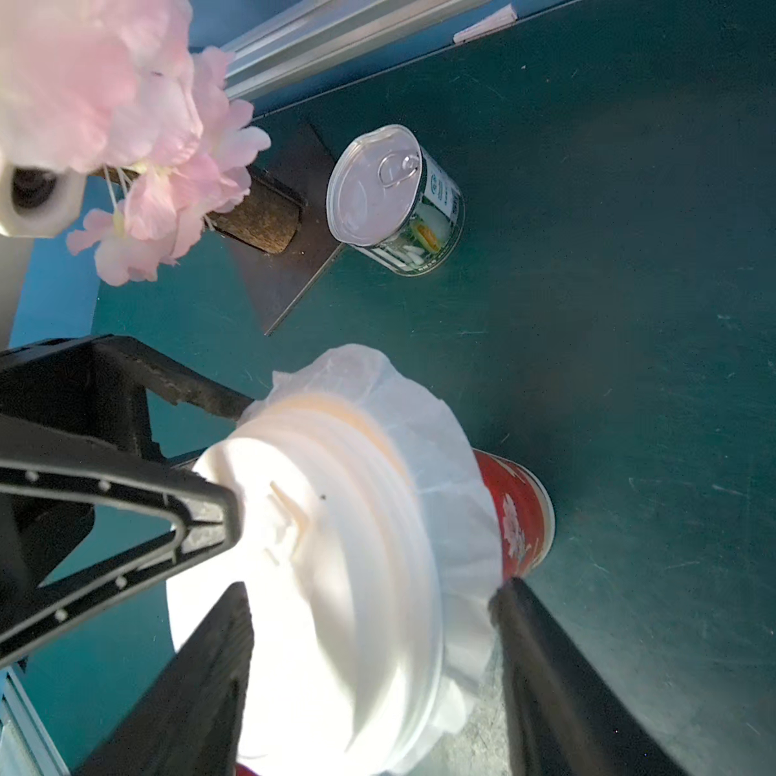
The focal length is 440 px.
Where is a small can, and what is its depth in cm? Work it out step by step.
Location: (392, 198)
Edge pixels: (337, 163), (460, 234)
Size in pixels = √((460 − 337)² + (234 − 163)²) = 142 px
Physical size ≈ 9.7 cm
Depth = focal length × physical size / size in pixels = 440 × 9.7 / 142 = 30.1 cm
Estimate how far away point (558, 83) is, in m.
0.282
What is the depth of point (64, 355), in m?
0.156
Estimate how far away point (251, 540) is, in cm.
12.2
